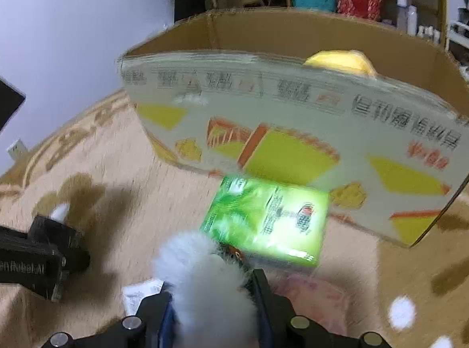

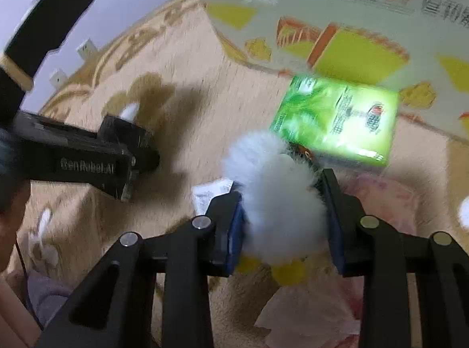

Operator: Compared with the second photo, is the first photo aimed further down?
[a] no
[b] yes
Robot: a
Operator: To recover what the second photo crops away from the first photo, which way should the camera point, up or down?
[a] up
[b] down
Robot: a
